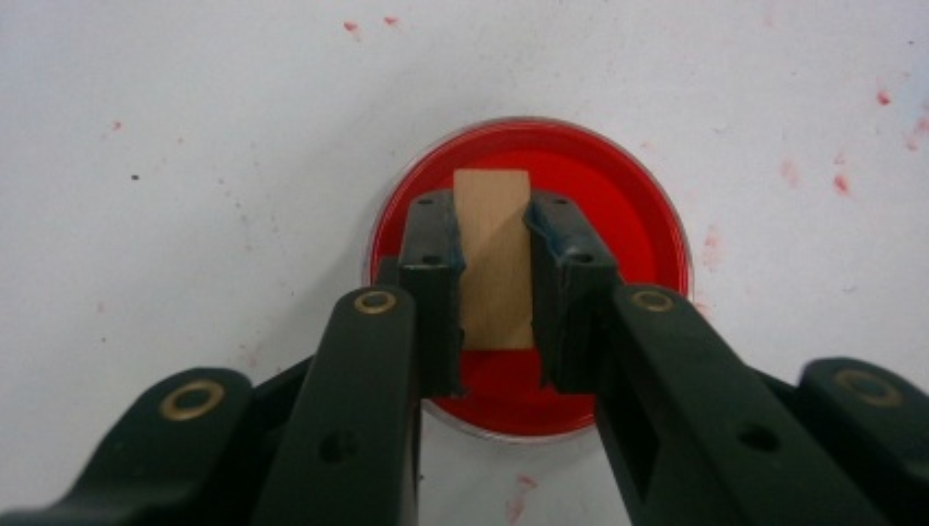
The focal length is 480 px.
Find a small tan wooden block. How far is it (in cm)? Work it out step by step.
Pixel: (491, 191)
Endpoints: (491, 171), (494, 348)
Apparent size = sqrt((494 - 491)^2 + (348 - 171)^2) = 177 px
Actual size ≈ 3.9 cm
Depth = focal length * actual size / apparent size = 480 * 3.9 / 177 = 10.6 cm
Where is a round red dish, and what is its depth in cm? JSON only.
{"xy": [579, 167], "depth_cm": 11.9}
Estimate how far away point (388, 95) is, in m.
0.134
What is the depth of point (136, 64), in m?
0.135
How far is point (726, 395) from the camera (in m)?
0.059
